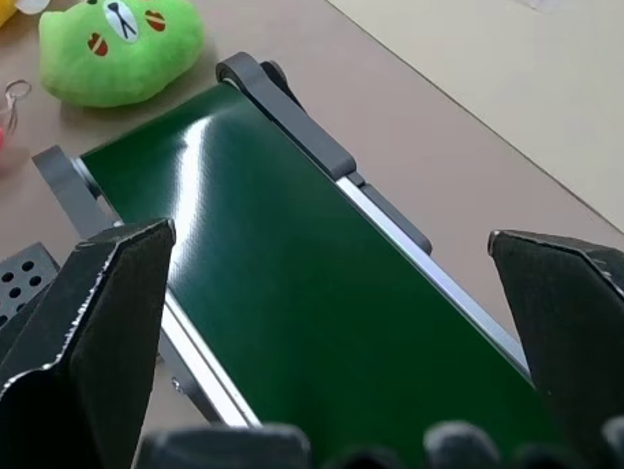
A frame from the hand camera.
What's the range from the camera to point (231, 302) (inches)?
I'd estimate 7.9 in.
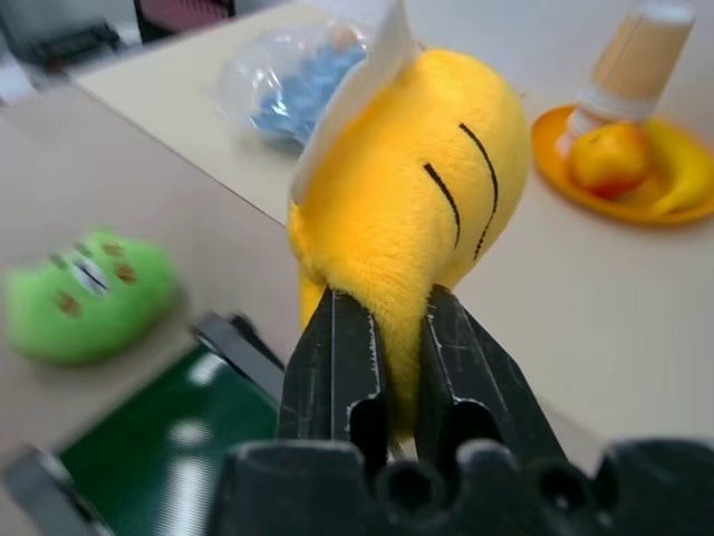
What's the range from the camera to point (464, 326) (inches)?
I'd estimate 2.9 in.
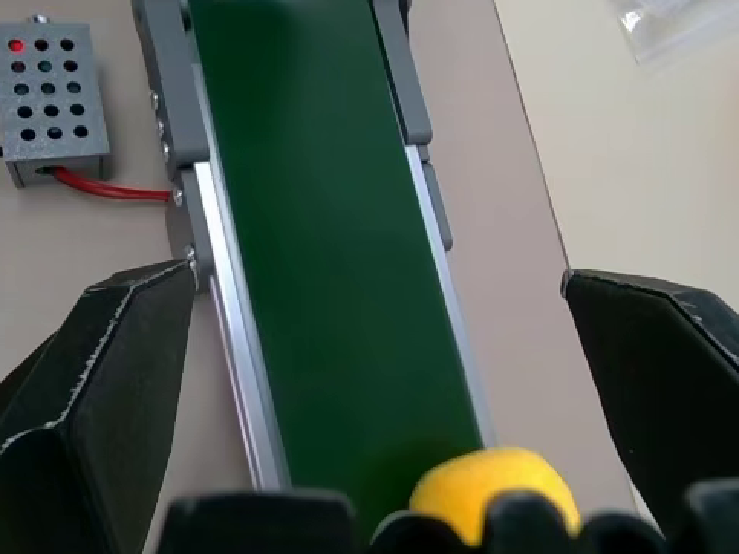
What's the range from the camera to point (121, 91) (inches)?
I'd estimate 10.8 in.
